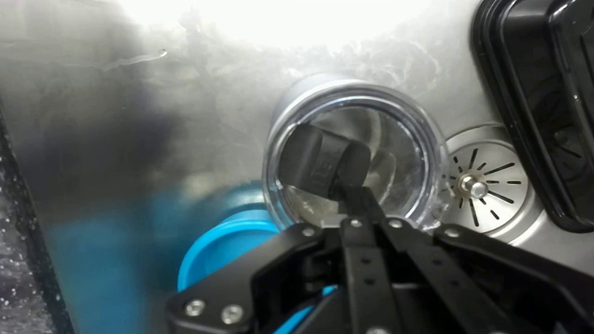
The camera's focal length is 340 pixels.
- distance camera the spot at pixel (511,24)
I need it in m. A rough figure will do. Digits only.
= 0.23
- Tell me which of the drain at (496,176) and the sink at (116,116) is more distant from the lens.
= drain
- What's the camera's distance to the blue container at (222,246) (m)? A rough figure will do. Digits only.
= 0.29
- For the spot at pixel (431,38) and the spot at pixel (569,263), whose distance to the camera is larger?
= spot at pixel (569,263)
- Camera-to-spot at pixel (224,37) range (m)? A rough figure will do. Digits only.
= 0.25
- What's the distance from my viewpoint to the spot at pixel (326,313) (m)? A rough figure will do. Digits only.
= 0.09
